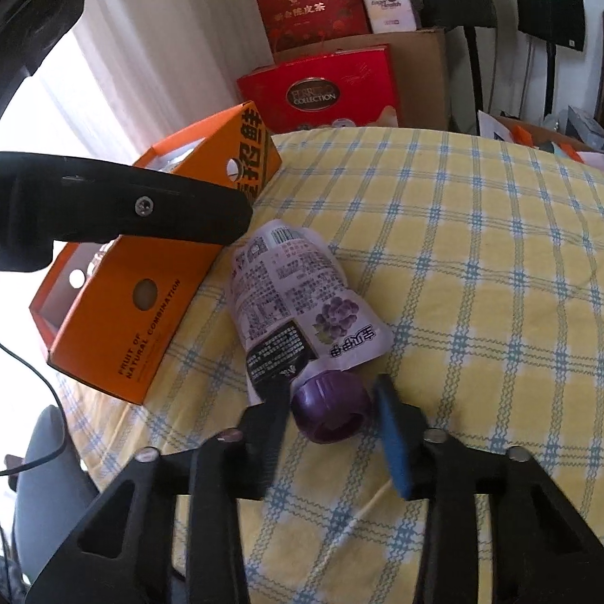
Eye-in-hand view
The answer for where the purple cap located at 331,407 is vertically in the image relative to the yellow checked cloth located at 519,273 is down.
The purple cap located at 331,407, when compared with the yellow checked cloth located at 519,273 in the photo, sits on the left.
